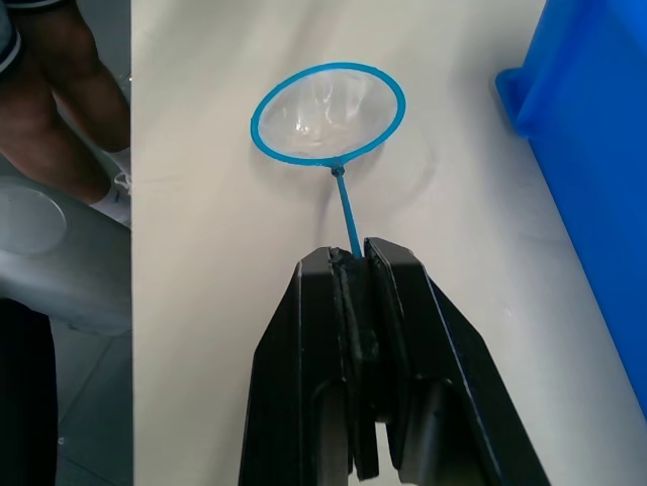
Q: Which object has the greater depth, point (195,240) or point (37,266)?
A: Point (37,266)
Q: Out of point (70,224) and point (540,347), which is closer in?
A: Point (540,347)
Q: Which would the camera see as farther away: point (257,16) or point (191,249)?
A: Point (257,16)
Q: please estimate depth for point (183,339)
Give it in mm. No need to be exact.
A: 161 mm
